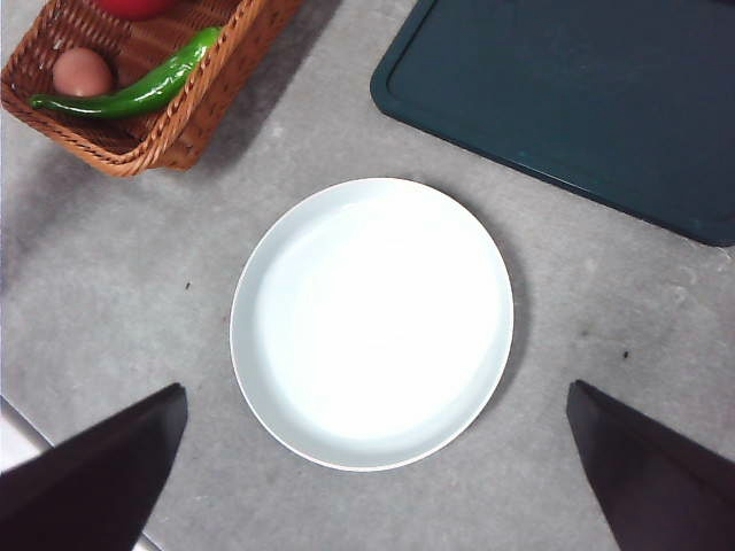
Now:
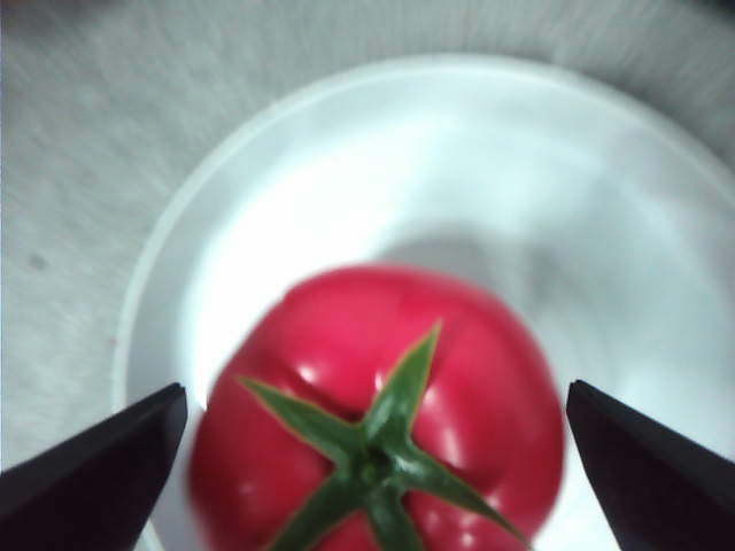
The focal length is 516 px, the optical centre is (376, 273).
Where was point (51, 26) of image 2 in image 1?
[201, 182]
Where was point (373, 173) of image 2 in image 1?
[343, 227]
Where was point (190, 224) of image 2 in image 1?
[264, 254]
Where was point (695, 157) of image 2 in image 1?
[461, 205]
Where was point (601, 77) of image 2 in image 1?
[435, 183]
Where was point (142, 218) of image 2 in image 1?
[241, 260]
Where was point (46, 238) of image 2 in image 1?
[193, 274]
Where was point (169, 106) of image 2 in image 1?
[255, 210]
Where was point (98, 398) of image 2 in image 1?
[214, 347]
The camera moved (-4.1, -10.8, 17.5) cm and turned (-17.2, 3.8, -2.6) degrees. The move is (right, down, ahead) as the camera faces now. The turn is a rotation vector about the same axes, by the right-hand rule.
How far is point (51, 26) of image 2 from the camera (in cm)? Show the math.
Match in image 1: (201, 182)
Lens distortion: small
Without the rotation = (201, 182) rotated by (17.2, -3.8, 2.6) degrees = (148, -8)
Disparity in x = 148 - 51 = 97 px
Pixels from centre = 148 - 376 = -228 px
Depth = (focal length * move right - pixels from centre * move ahead) / disparity = (516 * (-4.1) - (-228) * 17.5) / 97 = (-2115.6 - (-3990)) / 97 = 1874.4 / 97 = 19.3 cm
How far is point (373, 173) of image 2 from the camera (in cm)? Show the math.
Match in image 1: (343, 227)
Lens distortion: small
Without the rotation = (343, 227) rotated by (17.2, -3.8, 2.6) degrees = (310, 58)
Disparity in y = 58 - 173 = -115 px
Pixels from centre = 58 - 273 = -215 px
Depth = (focal length * move down - pixels from centre * move ahead) / disparity = (516 * (-10.8) - (-215) * 17.5) / (-115) = (-5572.8 - (-3762.5)) / (-115) = -1810.3 / (-115) = 15.7 cm
